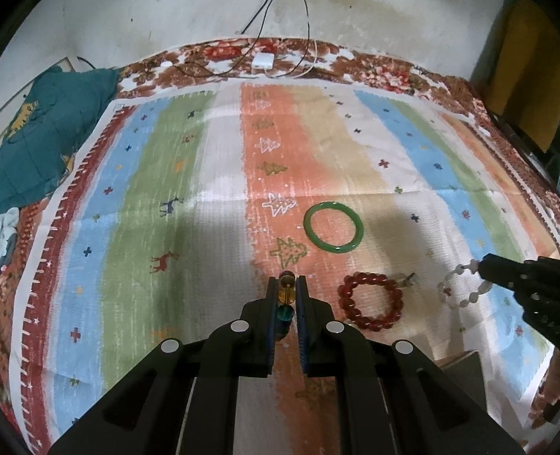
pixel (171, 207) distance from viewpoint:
27.0 cm
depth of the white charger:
61.0 cm
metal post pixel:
not in frame
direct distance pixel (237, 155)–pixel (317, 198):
14.4 cm
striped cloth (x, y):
(194, 223)
